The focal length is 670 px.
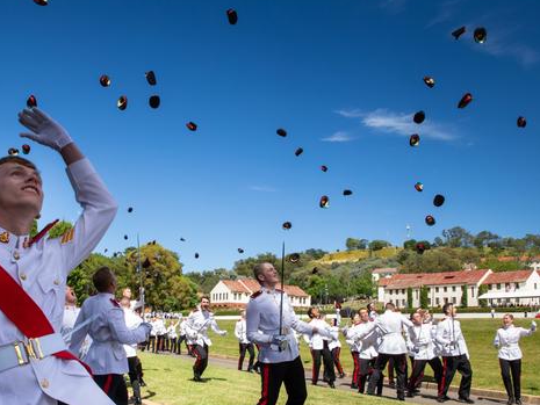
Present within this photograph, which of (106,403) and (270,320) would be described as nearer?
(106,403)

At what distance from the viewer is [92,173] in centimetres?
339

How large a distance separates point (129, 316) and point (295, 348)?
5.69 m

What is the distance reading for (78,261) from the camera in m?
3.32

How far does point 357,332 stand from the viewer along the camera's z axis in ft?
63.3

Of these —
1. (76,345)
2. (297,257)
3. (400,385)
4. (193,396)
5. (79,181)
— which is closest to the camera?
(79,181)

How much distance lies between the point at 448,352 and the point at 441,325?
2.20 ft

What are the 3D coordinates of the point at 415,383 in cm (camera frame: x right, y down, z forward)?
(368, 460, 1732)

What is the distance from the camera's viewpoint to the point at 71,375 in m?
2.88

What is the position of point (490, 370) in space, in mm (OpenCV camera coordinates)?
(7572, 5787, 23525)

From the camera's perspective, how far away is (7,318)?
9.00ft

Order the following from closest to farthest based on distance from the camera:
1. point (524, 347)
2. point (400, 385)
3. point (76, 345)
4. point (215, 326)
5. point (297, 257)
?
point (76, 345) < point (297, 257) < point (400, 385) < point (215, 326) < point (524, 347)

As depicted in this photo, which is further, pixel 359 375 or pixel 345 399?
pixel 359 375

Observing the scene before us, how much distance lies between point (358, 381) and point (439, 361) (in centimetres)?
236

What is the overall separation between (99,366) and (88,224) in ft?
17.1

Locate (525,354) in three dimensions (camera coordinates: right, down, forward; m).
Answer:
(11.48, 6.84, 30.86)

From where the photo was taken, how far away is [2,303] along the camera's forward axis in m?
2.73

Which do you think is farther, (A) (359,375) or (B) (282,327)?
(A) (359,375)

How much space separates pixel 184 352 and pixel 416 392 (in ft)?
74.6

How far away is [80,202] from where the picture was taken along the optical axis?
342 centimetres

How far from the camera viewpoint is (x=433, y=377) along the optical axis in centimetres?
1863

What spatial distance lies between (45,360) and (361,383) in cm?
1566

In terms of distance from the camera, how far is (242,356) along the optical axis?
959 inches
